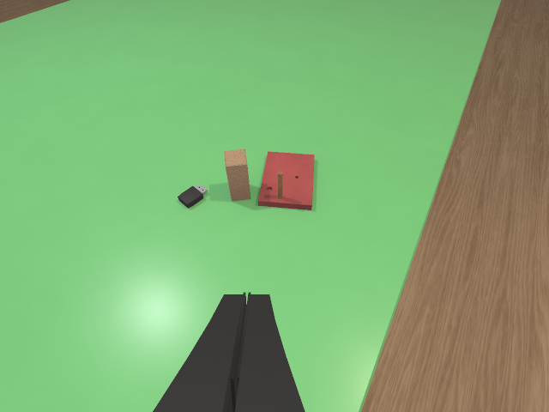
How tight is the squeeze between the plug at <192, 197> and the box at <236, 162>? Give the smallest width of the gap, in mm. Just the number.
28

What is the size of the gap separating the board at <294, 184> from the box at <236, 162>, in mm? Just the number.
10

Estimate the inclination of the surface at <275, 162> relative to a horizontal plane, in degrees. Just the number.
0

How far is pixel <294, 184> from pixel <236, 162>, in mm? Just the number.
82

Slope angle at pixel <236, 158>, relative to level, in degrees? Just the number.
0

